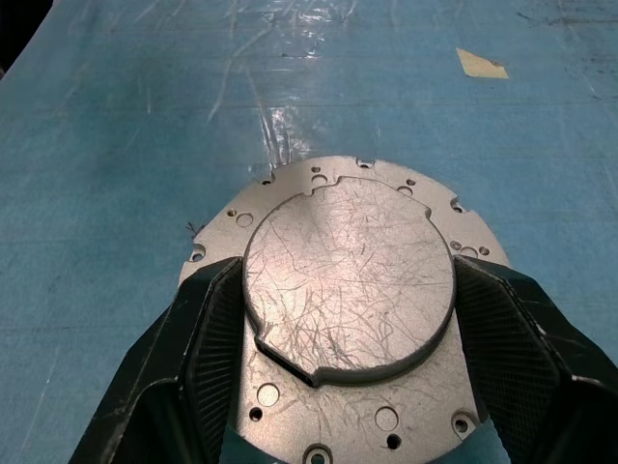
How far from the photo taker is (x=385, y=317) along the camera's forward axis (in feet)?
0.291

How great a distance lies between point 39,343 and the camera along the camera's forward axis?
12.9cm

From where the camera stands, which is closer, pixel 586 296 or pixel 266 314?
pixel 266 314

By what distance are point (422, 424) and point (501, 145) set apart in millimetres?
148

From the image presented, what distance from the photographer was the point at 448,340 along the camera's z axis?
0.298 ft

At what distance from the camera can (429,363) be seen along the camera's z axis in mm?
88

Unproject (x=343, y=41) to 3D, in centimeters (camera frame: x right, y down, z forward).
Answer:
(2.5, -11.9, 23.1)

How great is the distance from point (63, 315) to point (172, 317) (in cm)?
8.7

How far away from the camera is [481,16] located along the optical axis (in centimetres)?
24.9

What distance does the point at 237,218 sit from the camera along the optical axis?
0.380 ft

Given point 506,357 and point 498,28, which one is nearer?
point 506,357

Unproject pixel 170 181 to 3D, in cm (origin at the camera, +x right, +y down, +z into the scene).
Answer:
(-5.8, -2.4, 16.7)

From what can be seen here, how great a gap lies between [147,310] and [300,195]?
0.070 meters

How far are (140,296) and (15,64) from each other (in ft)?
0.578

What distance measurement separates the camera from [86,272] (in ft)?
0.469

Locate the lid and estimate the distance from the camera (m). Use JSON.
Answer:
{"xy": [350, 280], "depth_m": 0.095}

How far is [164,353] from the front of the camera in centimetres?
6.4

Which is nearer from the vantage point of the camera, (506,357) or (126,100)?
(506,357)
